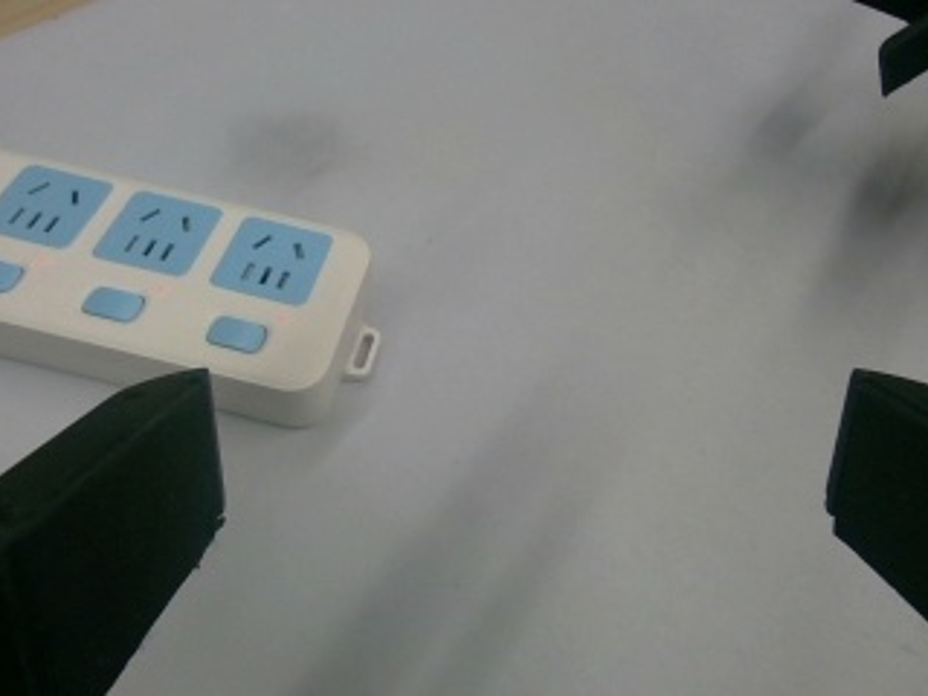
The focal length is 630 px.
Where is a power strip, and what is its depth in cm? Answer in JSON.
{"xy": [62, 268], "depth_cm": 20.9}
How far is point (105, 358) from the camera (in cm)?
20.4
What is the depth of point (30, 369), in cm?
21.9
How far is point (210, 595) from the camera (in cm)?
18.9
